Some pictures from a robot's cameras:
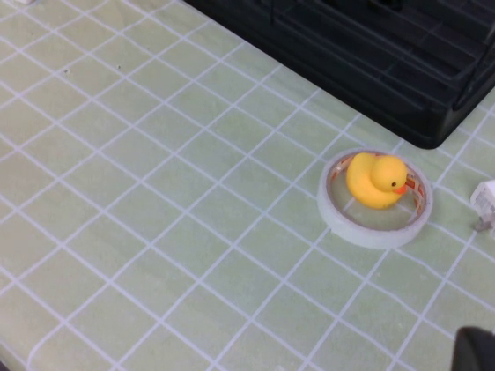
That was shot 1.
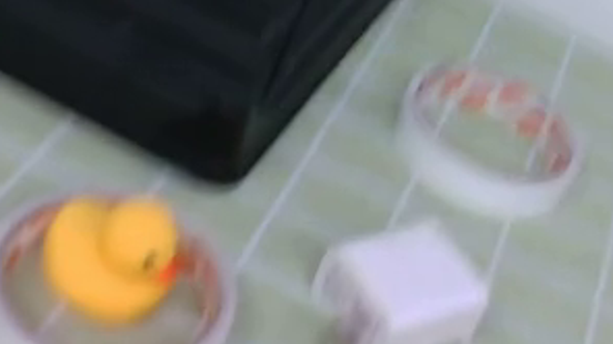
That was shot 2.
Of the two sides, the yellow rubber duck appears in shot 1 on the right.
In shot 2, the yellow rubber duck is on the left.
